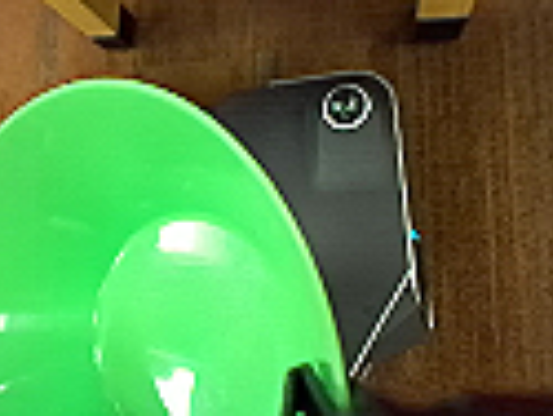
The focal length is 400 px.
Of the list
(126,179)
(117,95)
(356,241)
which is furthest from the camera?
(356,241)

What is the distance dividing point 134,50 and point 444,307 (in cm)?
84.0

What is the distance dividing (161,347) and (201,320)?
0.075ft

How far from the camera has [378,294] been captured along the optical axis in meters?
0.419

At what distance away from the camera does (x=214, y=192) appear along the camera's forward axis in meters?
0.162

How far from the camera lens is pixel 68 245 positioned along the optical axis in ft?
0.582

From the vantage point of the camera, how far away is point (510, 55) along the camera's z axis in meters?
0.692

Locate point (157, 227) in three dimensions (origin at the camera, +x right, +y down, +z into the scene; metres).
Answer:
(-0.055, 0.009, 0.182)

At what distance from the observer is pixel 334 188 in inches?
18.07

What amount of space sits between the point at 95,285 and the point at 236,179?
95mm

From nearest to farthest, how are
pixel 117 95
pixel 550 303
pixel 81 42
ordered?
pixel 117 95, pixel 550 303, pixel 81 42

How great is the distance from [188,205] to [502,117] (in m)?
0.675

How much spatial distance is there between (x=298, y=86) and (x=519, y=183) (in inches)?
16.46

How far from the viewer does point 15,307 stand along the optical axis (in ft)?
0.559

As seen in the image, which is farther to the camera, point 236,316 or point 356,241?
point 356,241

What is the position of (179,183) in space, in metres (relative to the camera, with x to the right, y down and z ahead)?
(-0.041, -0.010, 0.168)

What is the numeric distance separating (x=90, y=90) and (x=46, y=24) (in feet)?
3.611

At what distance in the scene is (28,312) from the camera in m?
0.173

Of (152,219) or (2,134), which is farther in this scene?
(152,219)

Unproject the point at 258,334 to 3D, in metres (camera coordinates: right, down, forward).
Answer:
(-0.007, 0.051, 0.160)

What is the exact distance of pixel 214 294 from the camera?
168 millimetres

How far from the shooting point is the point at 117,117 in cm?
15.3

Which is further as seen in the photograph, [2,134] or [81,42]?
[81,42]
